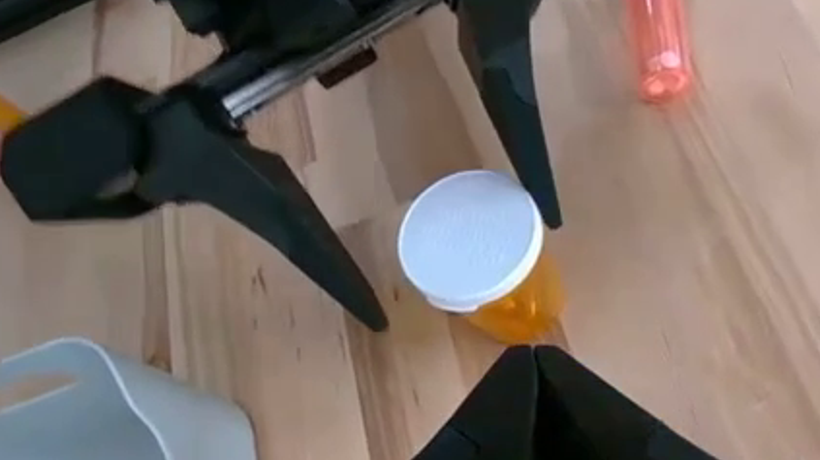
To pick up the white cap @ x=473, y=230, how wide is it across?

roughly 43 millimeters

